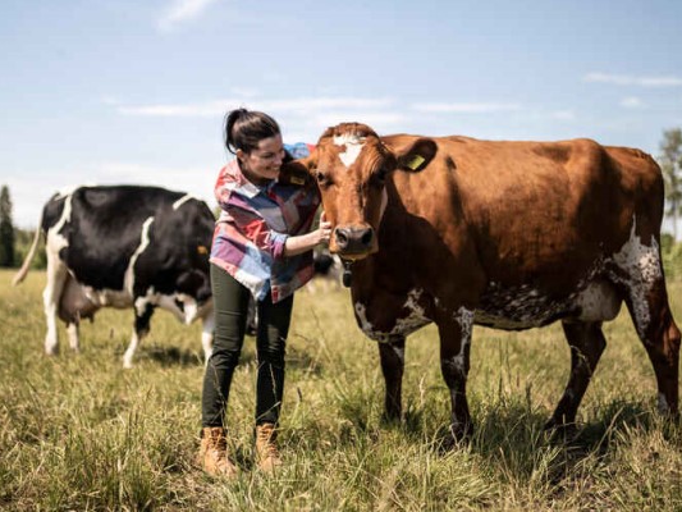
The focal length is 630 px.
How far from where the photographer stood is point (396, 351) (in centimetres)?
417

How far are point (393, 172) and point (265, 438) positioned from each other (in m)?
1.75

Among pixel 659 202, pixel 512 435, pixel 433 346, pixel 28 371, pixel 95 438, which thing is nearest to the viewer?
pixel 95 438

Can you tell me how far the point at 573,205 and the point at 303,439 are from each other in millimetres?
2338

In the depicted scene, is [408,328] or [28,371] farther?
[28,371]

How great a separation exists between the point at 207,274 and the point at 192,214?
79 cm

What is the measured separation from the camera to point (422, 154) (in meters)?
3.86

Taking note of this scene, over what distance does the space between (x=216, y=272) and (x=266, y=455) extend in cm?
106

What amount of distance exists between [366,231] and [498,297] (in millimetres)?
1355

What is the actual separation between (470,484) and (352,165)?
5.69ft

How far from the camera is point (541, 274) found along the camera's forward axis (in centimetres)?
419

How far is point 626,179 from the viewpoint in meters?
4.72

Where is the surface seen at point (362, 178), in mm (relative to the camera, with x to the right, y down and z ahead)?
(113, -417, 3430)

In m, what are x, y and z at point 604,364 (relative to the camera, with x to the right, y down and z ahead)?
(2.73, 1.13, 6.89)

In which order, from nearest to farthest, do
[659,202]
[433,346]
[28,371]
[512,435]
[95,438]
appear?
1. [95,438]
2. [512,435]
3. [659,202]
4. [28,371]
5. [433,346]

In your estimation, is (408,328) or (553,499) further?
(408,328)

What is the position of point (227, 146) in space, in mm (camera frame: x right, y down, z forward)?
(-653, -628, 3576)

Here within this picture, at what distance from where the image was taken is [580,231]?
4.35 meters

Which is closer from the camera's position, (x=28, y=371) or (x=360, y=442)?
(x=360, y=442)

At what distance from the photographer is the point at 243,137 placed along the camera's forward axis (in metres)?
3.38

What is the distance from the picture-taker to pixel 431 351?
7.15 m

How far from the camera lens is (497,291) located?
4.10m

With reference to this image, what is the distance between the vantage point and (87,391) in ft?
15.2
